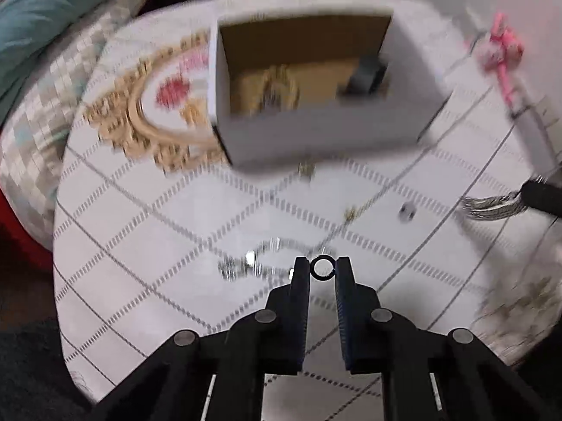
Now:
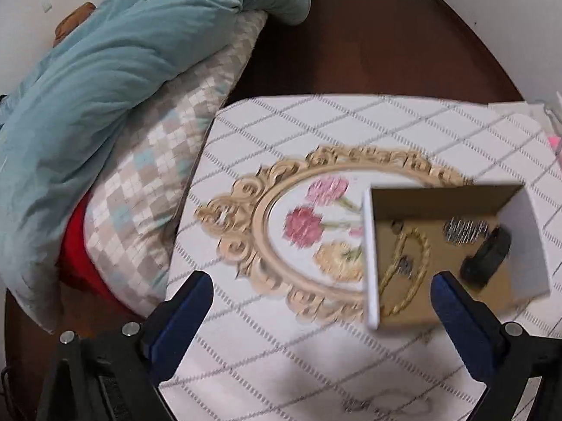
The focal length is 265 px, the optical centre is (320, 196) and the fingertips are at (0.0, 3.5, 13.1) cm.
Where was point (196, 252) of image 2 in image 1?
[81, 145]
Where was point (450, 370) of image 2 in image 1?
[350, 213]
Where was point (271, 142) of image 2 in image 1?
[151, 41]
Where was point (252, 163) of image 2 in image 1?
[133, 60]
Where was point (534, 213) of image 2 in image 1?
[407, 31]
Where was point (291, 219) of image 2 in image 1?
[163, 90]
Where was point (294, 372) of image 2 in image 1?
[166, 238]
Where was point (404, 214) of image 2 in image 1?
[268, 58]
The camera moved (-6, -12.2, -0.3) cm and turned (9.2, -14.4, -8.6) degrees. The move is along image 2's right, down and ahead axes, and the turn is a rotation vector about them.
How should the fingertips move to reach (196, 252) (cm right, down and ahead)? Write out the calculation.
In image 1: (81, 145)
Lens distortion: too large to triangulate
Depth ≈ 27.9 cm
Right of the camera ≈ -14.4 cm
Down from the camera ≈ 6.5 cm
Offset = (right, down, depth) − fingertips = (-14.4, 6.5, 27.9) − (0.0, 3.5, 13.1) = (-14.4, 3.0, 14.8) cm
Between the fingers? no
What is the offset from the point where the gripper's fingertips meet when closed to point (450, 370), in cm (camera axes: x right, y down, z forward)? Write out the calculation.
In image 1: (350, 213)
Lens distortion: too large to triangulate
Depth ≈ 20.0 cm
Right of the camera ≈ 13.1 cm
Down from the camera ≈ 17.6 cm
Offset = (right, down, depth) − fingertips = (13.1, 17.6, 20.0) − (0.0, 3.5, 13.1) = (13.1, 14.1, 6.9) cm
Between the fingers? no
